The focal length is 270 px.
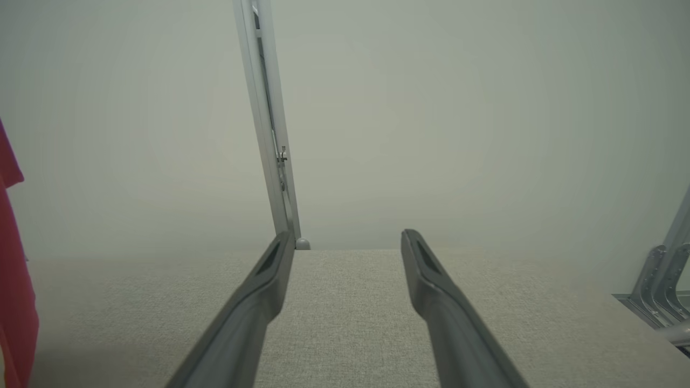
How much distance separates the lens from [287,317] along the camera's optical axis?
0.976 ft

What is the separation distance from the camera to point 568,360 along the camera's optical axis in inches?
9.27

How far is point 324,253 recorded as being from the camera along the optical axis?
45.0 centimetres

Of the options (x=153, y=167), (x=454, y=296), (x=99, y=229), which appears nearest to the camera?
(x=454, y=296)

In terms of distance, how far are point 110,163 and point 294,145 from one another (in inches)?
20.51

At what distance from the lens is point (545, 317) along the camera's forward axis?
11.34 inches

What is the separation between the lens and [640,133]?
1.820 feet

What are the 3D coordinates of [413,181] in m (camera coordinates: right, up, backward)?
(0.172, 0.086, -0.663)

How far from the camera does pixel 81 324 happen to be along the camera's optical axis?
0.302 metres

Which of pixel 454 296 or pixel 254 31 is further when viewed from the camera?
pixel 254 31

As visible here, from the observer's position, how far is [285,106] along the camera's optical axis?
0.624 meters

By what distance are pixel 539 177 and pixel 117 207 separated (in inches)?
45.05

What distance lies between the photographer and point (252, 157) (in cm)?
67.3

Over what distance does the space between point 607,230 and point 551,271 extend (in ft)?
1.554

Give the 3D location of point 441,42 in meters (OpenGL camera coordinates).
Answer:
(0.199, 0.356, -0.536)

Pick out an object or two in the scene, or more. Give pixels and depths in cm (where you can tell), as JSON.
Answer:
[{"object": "garment", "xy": [14, 279]}, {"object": "table", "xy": [350, 302], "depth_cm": 31.9}]

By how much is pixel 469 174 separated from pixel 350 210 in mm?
309

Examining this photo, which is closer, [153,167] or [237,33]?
[237,33]
